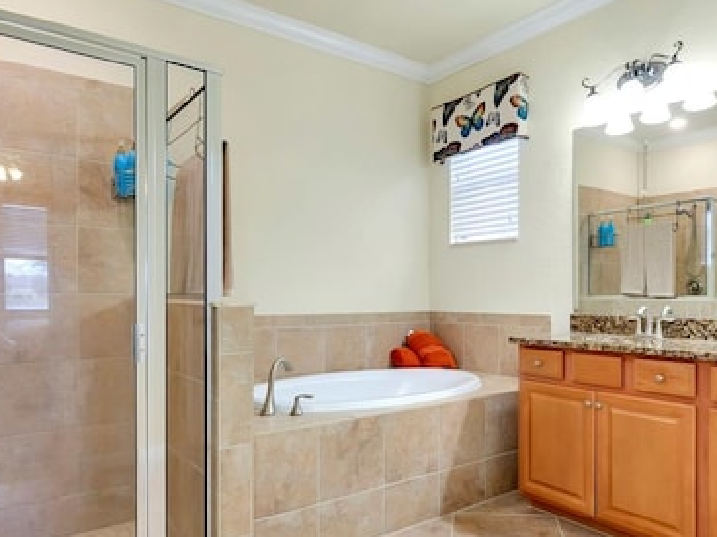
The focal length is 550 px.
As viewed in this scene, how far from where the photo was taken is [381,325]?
3.68 metres

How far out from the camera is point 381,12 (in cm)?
321

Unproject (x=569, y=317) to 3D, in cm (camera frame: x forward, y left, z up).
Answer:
(301, -121, -28)

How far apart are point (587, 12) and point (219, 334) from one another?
255cm

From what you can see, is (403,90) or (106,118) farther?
(403,90)

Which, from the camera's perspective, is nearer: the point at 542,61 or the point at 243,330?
the point at 243,330

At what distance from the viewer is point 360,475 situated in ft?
7.59

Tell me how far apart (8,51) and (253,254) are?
1.41 metres

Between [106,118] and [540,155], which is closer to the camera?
[106,118]

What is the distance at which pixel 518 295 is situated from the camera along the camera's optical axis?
326 centimetres

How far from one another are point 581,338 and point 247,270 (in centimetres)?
185

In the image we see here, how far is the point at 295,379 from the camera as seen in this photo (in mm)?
3204

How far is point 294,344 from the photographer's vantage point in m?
3.31

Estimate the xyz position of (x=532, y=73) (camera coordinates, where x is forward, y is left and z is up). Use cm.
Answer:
(324, -104, 115)

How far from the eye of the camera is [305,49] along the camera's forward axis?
3.47m

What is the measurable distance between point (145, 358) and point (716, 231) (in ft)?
8.06

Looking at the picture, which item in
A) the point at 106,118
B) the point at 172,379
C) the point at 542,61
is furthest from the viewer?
the point at 542,61

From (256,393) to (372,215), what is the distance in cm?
144

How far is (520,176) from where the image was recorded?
3312 millimetres

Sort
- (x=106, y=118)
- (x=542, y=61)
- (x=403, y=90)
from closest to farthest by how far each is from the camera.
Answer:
(x=106, y=118) < (x=542, y=61) < (x=403, y=90)

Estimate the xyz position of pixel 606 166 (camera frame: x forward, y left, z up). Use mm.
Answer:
(2882, -1349, 544)

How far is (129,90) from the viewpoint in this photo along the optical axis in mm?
2018

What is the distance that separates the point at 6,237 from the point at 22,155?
352mm
